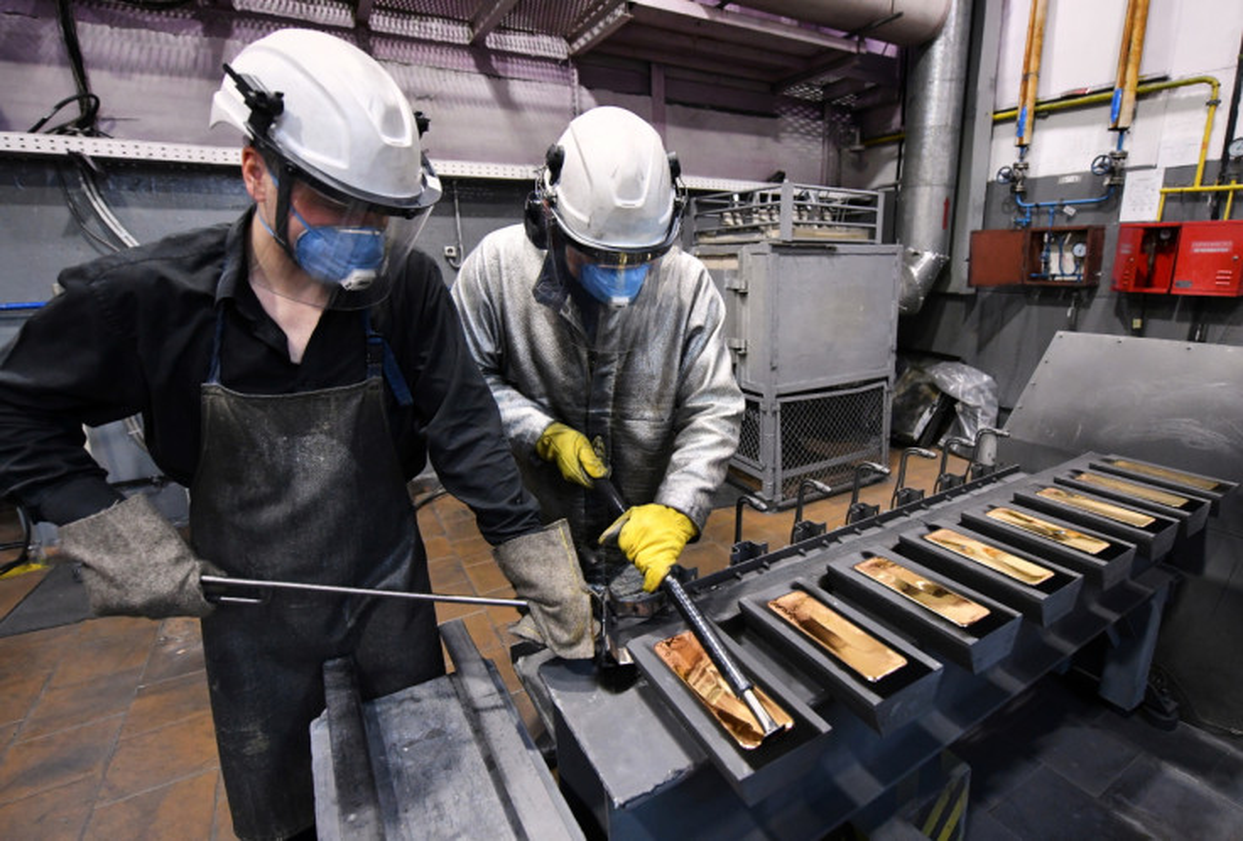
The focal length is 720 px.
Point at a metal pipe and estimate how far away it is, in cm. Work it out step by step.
Pixel: (355, 593)
Endpoints: (200, 580), (524, 603)
Apparent span = √((524 − 200)² + (603 − 580)²) = 325 px
Physical span ≈ 46.6 cm
Distance from the camera = focal length × physical span / apparent span = 720 × 46.6 / 325 = 103.2 cm
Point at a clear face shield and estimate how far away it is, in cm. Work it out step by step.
Pixel: (335, 244)
Endpoints: (257, 220), (404, 257)
Apparent span = √((404 − 257)² + (257 − 220)²) = 152 px
Physical span ≈ 21.0 cm
Distance from the camera = focal length × physical span / apparent span = 720 × 21.0 / 152 = 99.5 cm
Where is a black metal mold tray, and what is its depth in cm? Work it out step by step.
Pixel: (715, 737)
Endpoints: (630, 640), (804, 772)
Apparent span = √((804 − 630)² + (772 − 640)²) = 218 px
Physical span ≈ 26.1 cm
Distance from the camera = focal length × physical span / apparent span = 720 × 26.1 / 218 = 86.2 cm
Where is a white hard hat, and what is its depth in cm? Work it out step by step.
Pixel: (330, 117)
Endpoints: (237, 56), (439, 193)
Apparent span = √((439 − 237)² + (193 − 56)²) = 244 px
Physical span ≈ 31.9 cm
Distance from the camera = focal length × physical span / apparent span = 720 × 31.9 / 244 = 94.1 cm
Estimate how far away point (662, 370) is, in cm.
155.4
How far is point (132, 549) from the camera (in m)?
1.024
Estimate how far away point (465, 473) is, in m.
1.192
